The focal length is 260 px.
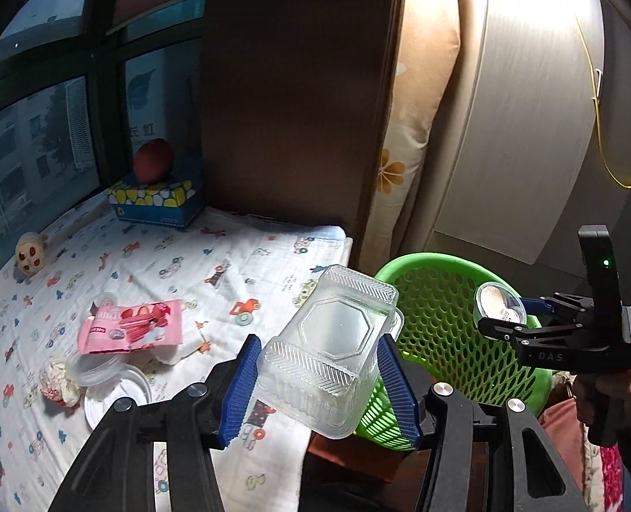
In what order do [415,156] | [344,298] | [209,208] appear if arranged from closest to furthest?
1. [344,298]
2. [209,208]
3. [415,156]

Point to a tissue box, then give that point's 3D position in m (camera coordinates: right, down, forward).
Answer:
[157, 200], at (-0.288, -0.105, 0.416)

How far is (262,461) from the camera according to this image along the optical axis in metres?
0.179

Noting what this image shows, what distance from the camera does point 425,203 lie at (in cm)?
74.9

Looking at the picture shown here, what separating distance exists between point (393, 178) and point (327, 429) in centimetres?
67.9

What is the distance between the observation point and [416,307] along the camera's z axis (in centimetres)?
39.5

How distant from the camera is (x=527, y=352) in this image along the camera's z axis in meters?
0.141

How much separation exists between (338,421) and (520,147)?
672 mm

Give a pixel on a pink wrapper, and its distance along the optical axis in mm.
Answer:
(132, 327), 240 mm

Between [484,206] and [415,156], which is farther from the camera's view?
[415,156]

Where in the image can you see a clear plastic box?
[331, 350]

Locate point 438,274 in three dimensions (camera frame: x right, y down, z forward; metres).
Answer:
(0.183, 0.025, 0.362)

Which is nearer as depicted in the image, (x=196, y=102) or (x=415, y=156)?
(x=415, y=156)

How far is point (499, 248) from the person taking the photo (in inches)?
24.38

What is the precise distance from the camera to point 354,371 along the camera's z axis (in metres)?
0.127

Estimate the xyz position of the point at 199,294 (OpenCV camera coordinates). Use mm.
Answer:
(-160, 52, 337)

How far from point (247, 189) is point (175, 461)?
0.464 m

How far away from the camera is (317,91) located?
0.333 meters

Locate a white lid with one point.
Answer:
[117, 395]

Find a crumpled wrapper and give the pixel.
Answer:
[59,380]

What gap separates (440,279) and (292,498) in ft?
1.132

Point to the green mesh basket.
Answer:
(438, 325)

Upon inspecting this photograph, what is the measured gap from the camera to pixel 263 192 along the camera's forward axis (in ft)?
1.508
